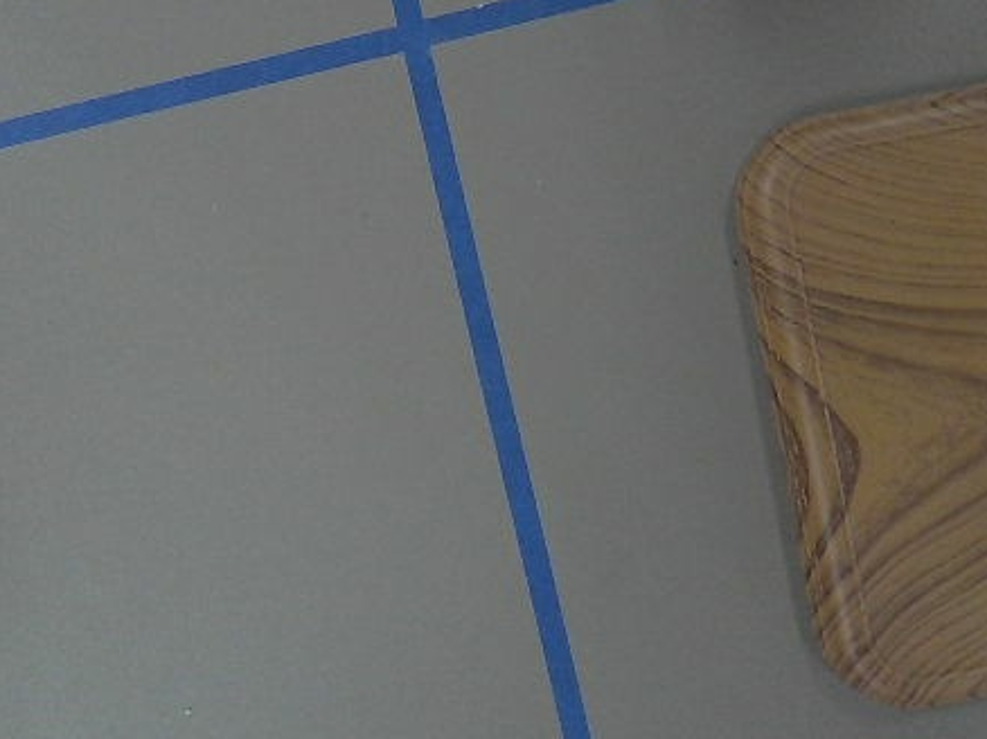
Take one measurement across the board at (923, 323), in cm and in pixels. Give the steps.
True size: about 21.9 cm
Opposite edges: (923, 98), (923, 706)
Size in pixels = 706 - 98 = 608 px
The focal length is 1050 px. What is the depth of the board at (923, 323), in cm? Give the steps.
Distance = focal length * true size / size in pixels = 1050 * 21.9 / 608 = 37.8 cm
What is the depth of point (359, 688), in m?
0.40
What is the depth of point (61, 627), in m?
0.40
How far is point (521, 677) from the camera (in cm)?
39.5
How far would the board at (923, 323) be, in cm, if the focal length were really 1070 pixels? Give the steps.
Distance = focal length * true size / size in pixels = 1070 * 21.9 / 608 = 38.5 cm
